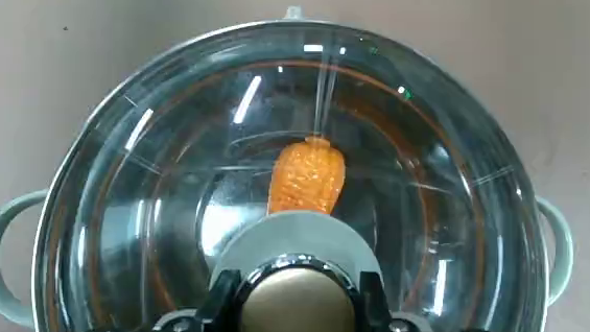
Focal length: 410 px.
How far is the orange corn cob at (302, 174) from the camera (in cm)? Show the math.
Actual size ~ 4.6 cm
Edges: (272, 174), (345, 174)
Size in the image = 345 - 272 = 73 px
Distance from the camera = focal length * actual size / size in the image = 410 * 4.6 / 73 = 25.8 cm
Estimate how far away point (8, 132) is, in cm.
31.0
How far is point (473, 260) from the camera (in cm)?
23.6
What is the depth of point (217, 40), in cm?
20.4
